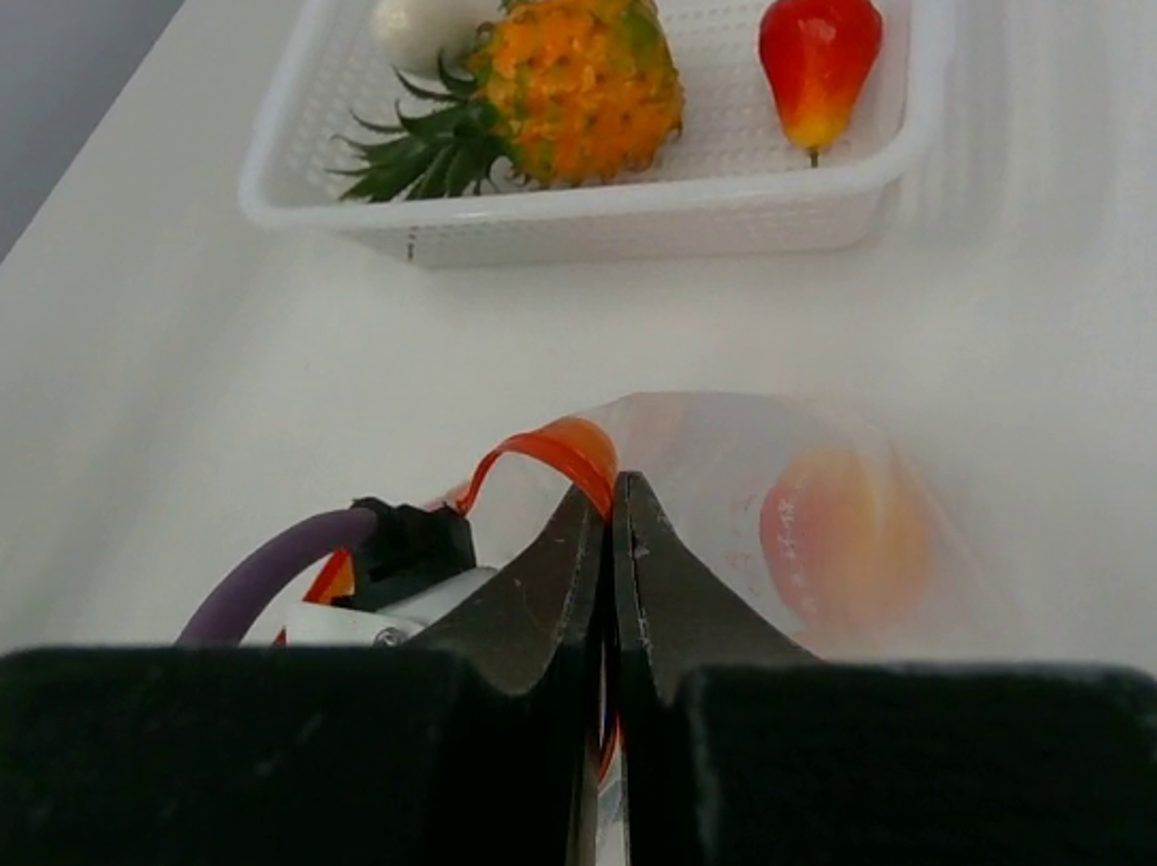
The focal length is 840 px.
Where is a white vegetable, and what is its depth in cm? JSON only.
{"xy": [425, 18], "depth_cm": 42.7}
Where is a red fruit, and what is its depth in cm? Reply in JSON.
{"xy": [818, 33], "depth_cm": 41.2}
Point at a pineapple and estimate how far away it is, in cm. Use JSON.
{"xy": [568, 92], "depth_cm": 40.3}
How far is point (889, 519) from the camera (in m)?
0.359
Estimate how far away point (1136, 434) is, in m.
0.344
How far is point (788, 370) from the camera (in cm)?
40.5
